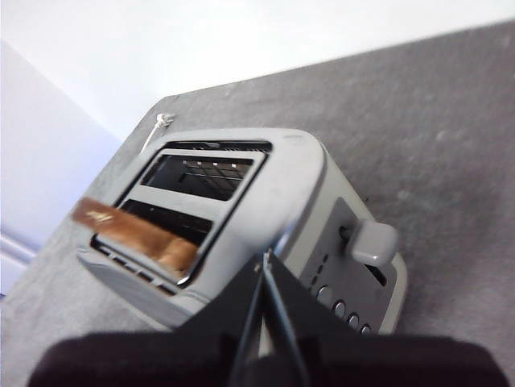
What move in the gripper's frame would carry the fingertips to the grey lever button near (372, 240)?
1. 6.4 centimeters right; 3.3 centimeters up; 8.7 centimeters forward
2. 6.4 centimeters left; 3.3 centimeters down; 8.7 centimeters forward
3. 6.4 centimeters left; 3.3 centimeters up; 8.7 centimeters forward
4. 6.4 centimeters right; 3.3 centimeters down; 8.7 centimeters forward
4
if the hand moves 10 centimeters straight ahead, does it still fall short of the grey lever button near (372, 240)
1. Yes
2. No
2
